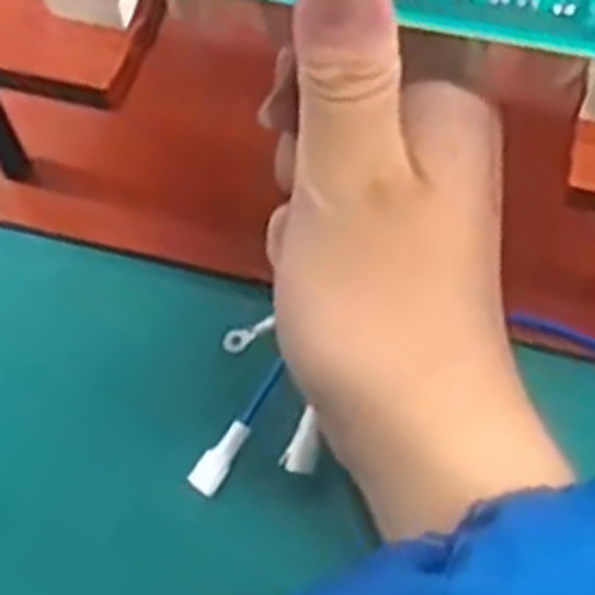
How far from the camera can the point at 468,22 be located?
27.7cm

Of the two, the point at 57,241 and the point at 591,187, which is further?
the point at 57,241

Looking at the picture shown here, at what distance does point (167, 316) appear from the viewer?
0.372m

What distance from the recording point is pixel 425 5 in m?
0.278

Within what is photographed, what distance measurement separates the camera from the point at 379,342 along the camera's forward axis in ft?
0.908

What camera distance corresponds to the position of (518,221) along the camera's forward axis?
37.1 centimetres

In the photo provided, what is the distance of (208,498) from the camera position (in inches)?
13.68

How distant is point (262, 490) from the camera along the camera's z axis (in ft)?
1.137

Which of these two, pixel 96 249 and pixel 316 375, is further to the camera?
pixel 96 249

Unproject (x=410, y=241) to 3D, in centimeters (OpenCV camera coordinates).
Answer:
(2.5, -1.3, 27.7)

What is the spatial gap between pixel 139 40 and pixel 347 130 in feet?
0.205

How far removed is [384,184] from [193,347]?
0.108m

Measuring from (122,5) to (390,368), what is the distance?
0.105m

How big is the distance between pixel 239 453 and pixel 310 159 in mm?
102

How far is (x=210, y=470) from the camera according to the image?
0.349 meters

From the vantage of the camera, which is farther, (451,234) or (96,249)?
(96,249)

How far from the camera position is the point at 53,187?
1.323ft

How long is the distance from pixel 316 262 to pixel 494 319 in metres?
0.044

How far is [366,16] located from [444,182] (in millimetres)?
42

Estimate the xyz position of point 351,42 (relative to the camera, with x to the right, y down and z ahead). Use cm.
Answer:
(1.2, -5.6, 27.1)

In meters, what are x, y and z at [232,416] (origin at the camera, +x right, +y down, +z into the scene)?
(-0.019, 0.034, 0.353)
